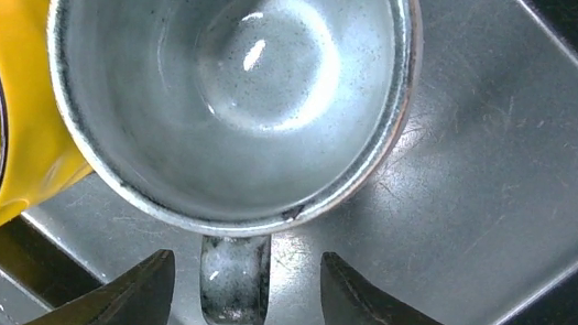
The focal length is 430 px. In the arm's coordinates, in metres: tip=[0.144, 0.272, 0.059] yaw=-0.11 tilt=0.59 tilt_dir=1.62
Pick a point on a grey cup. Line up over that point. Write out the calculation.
Grey cup: pixel (235, 79)
Where the gripper would land: (245, 262)
Error right in the picture ≈ -0.009 m
Error up in the picture ≈ 0.060 m
Picture right, in the arm's axes = (cos(yaw), sin(yaw)) = (cos(-0.11), sin(-0.11)) = (0.994, -0.110)
Picture up, in the arm's axes = (-sin(yaw), cos(yaw)) = (0.110, 0.994)
Move = error right · picture right + error up · picture up = -0.009 · (0.994, -0.110) + 0.060 · (0.110, 0.994) = (-0.002, 0.061) m
Target = tip + move = (0.144, 0.272) + (-0.002, 0.061) = (0.142, 0.333) m
Length of the move = √((-0.002)² + 0.061²) = 0.061 m
Already lined up (within 0.02 m)? 0.061 ≥ 0.02, so no
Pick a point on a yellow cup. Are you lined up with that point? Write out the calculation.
Yellow cup: pixel (23, 151)
Where the gripper would land: (245, 262)
Error right in the picture ≈ -0.053 m
Error up in the picture ≈ 0.042 m
Picture right, in the arm's axes = (cos(yaw), sin(yaw)) = (cos(-0.11), sin(-0.11)) = (0.994, -0.110)
Picture up, in the arm's axes = (-sin(yaw), cos(yaw)) = (0.110, 0.994)
Move = error right · picture right + error up · picture up = -0.053 · (0.994, -0.110) + 0.042 · (0.110, 0.994) = (-0.048, 0.048) m
Target = tip + move = (0.144, 0.272) + (-0.048, 0.048) = (0.096, 0.320) m
Length of the move = √((-0.048)² + 0.048²) = 0.068 m
Lined up (within 0.02 m)? 0.068 ≥ 0.02, so no
